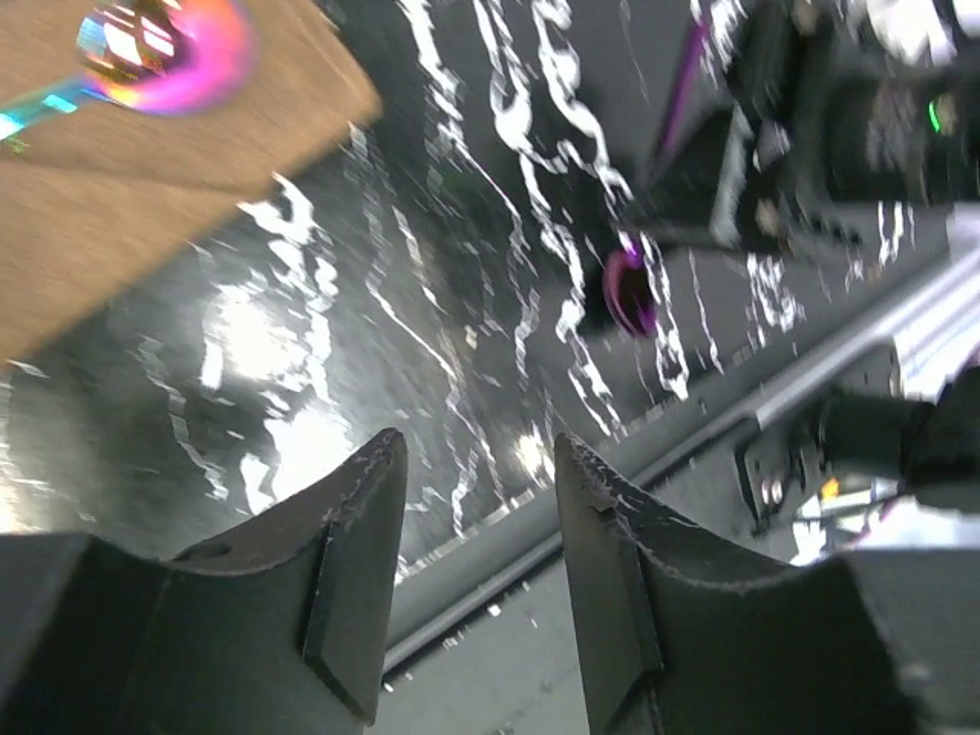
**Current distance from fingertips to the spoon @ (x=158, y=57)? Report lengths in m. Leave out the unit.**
0.171

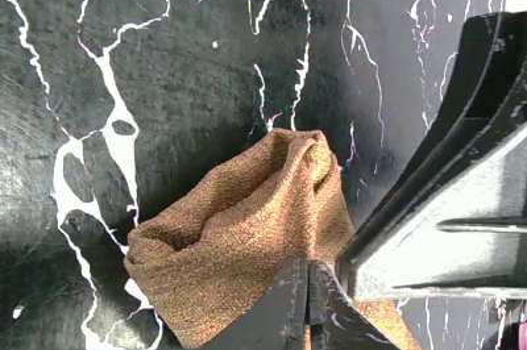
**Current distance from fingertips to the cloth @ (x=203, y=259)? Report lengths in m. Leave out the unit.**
0.031

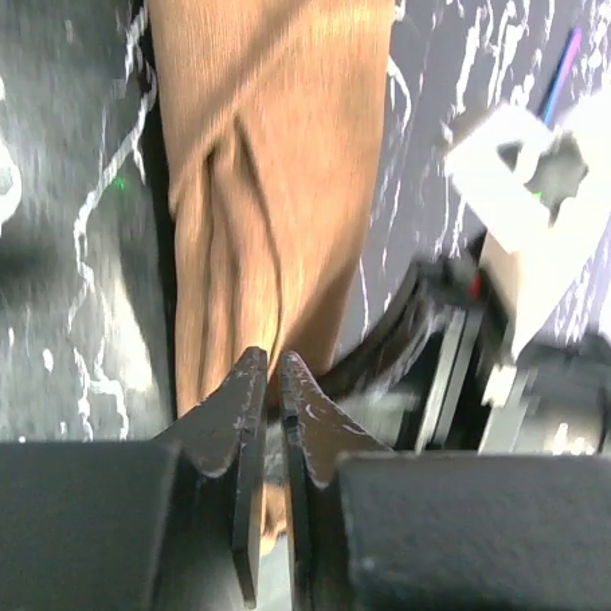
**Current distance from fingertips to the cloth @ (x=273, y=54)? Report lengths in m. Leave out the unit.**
0.092

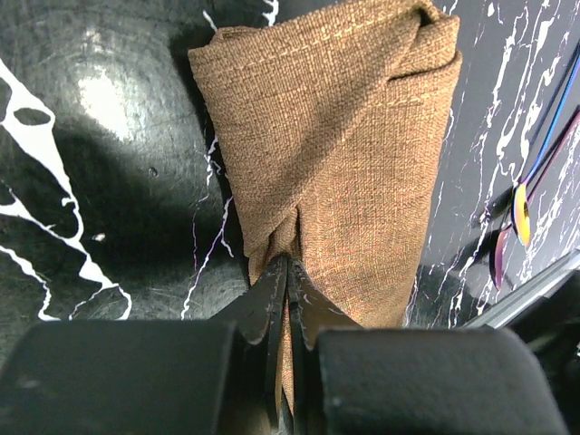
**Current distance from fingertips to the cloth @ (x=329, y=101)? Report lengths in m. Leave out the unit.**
0.071

